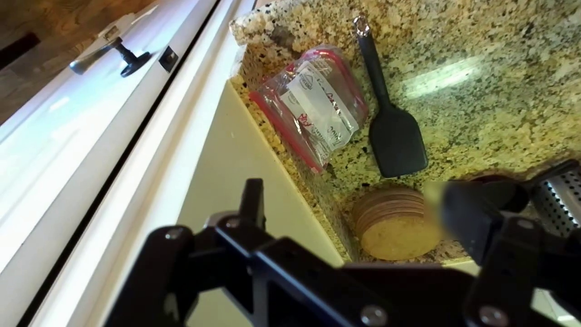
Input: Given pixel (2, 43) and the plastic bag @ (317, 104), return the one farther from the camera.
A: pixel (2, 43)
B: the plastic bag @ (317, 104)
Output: A
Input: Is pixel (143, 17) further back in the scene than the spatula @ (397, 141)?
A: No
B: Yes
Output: B
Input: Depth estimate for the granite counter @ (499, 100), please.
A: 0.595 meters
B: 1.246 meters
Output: A
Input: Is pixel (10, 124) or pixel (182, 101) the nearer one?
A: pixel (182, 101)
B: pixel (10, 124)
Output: A
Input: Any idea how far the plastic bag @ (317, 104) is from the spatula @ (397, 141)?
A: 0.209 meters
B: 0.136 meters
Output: A
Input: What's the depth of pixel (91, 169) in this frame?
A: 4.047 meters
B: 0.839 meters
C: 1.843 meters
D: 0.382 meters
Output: D
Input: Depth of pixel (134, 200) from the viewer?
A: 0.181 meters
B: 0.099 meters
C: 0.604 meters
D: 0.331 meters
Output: D
